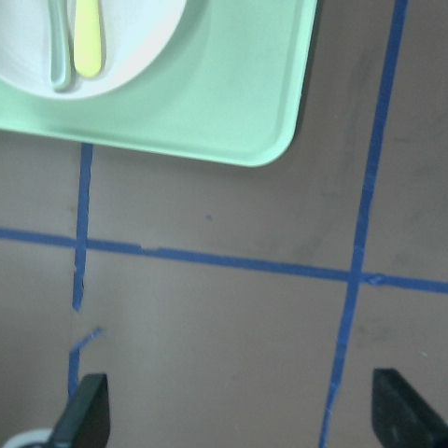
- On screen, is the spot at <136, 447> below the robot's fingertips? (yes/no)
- Yes.
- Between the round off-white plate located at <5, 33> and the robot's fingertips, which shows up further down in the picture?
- The robot's fingertips are further down in the picture.
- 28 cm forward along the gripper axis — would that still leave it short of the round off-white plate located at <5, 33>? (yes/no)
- No
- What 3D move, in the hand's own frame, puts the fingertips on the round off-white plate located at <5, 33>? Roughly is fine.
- It's 7 in to the left, 8 in up and 8 in forward.
